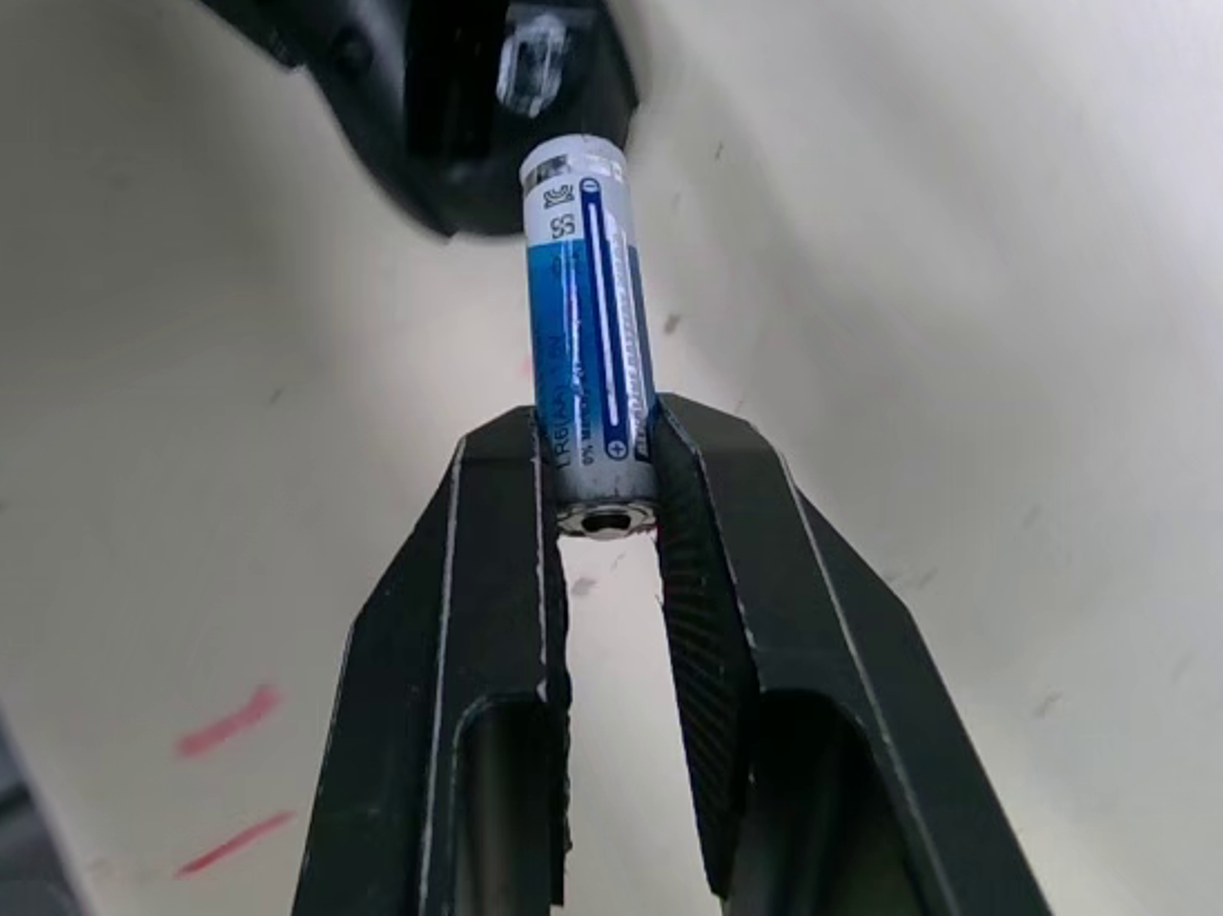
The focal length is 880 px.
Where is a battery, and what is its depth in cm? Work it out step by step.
Pixel: (580, 315)
Opposite edges: (532, 326), (645, 317)
Apparent size = sqrt((645 - 532)**2 + (326 - 317)**2) = 113 px
Physical size ~ 1.3 cm
Depth = focal length * physical size / apparent size = 880 * 1.3 / 113 = 10.1 cm
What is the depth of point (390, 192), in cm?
17.3
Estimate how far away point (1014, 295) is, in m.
0.186
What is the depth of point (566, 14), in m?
0.170
